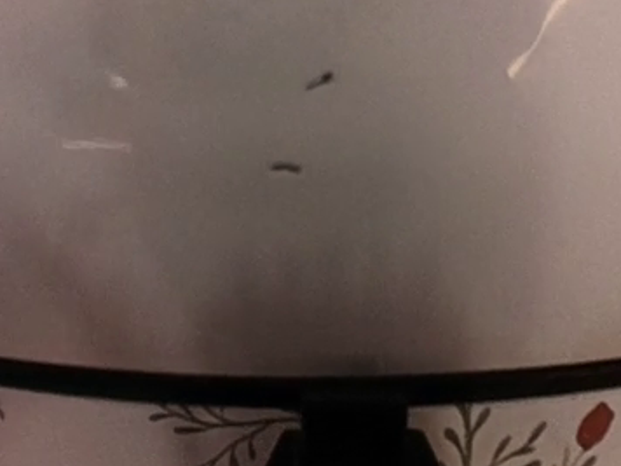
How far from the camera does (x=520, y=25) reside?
89mm

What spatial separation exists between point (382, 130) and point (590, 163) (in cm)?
3.7

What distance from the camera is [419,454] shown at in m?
0.083

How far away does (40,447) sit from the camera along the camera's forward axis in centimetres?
10.3

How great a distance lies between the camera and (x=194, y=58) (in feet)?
0.307

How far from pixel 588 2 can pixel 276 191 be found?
0.204 feet

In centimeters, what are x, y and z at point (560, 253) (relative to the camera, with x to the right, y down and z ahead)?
(4.4, 0.4, 9.8)

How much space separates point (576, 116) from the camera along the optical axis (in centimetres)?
9.2

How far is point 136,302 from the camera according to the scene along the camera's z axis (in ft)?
0.337

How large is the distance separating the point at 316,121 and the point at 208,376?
0.162ft

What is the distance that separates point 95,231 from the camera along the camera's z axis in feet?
0.330

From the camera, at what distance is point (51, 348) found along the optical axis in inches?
4.11

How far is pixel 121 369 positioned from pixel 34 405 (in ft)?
0.066

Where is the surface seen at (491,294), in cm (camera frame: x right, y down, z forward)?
(3.1, 1.1, 10.0)

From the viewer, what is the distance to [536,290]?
0.100 m

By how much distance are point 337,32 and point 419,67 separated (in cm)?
1.4

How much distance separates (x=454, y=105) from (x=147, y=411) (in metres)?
0.076

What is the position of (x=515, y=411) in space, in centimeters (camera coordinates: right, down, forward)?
(3.7, 3.4, 10.3)
